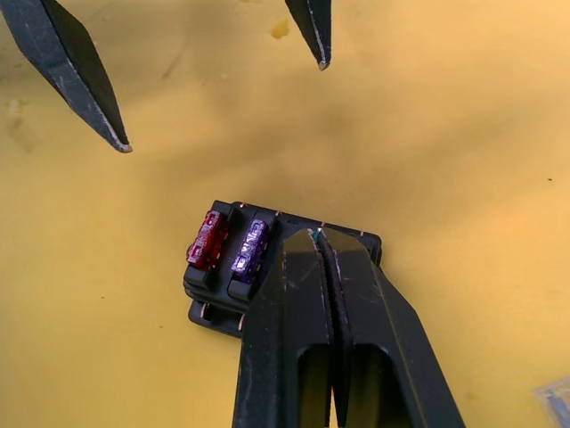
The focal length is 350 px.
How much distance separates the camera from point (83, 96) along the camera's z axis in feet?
0.340

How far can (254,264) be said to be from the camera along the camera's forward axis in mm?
121

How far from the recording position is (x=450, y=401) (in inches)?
2.12

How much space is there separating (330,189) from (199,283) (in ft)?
0.217

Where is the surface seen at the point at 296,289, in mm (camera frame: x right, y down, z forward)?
(2, 15, 67)

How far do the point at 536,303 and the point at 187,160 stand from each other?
15.1 cm

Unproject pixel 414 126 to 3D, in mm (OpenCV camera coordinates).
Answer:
(57, -38, 156)

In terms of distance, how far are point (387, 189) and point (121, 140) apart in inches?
3.99

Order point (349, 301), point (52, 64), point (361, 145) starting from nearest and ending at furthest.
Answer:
1. point (349, 301)
2. point (52, 64)
3. point (361, 145)

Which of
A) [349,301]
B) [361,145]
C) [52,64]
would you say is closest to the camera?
[349,301]

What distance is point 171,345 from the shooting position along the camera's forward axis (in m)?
0.131

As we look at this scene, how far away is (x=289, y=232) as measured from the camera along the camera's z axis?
129 millimetres

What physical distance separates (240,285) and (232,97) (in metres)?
0.103

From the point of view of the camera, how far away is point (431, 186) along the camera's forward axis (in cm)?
14.3

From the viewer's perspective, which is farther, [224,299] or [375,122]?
[375,122]

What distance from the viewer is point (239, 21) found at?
20.2 centimetres

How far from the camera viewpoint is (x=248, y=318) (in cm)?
6.4

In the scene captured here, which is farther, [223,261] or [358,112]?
[358,112]

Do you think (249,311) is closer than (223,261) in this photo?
Yes

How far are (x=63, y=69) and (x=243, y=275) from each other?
84mm

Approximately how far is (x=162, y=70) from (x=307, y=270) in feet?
0.557

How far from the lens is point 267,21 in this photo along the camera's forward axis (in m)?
0.198

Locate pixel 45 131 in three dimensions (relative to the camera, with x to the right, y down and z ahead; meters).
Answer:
(-0.132, -0.044, 0.191)
